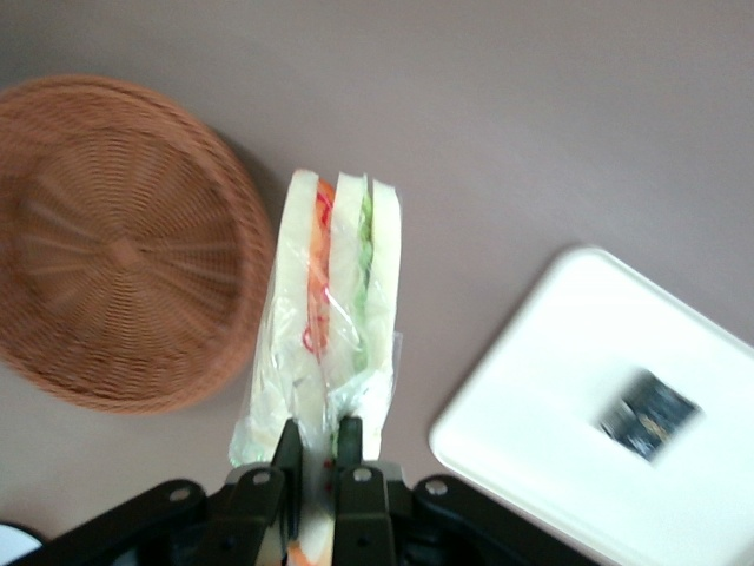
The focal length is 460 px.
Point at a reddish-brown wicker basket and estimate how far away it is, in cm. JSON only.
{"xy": [119, 241], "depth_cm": 42.6}
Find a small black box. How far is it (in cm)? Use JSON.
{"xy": [647, 413], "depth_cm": 44.4}
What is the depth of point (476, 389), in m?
0.463
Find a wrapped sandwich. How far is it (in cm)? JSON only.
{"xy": [333, 295], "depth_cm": 16.5}
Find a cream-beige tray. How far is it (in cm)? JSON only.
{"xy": [554, 407], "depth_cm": 46.7}
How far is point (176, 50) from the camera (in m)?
0.394
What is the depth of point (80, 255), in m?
0.431
